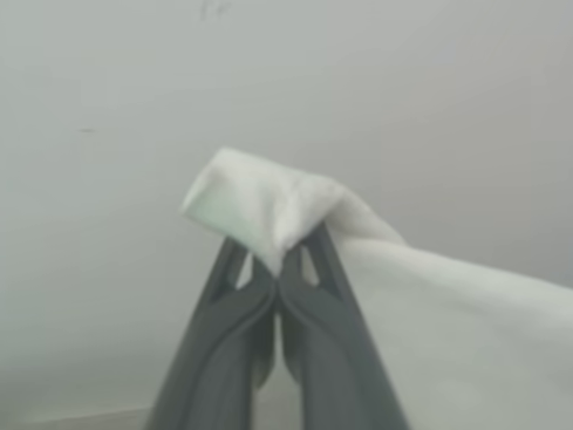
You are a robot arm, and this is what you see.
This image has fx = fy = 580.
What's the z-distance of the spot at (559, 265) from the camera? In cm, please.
56.0 centimetres.
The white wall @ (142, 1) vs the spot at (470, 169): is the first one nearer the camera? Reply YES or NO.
YES.
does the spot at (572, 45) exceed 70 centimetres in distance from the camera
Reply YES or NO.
NO.
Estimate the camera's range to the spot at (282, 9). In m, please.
0.416 metres.
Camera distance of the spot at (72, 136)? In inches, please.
18.1 inches.
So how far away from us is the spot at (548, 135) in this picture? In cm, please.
48.4 centimetres.
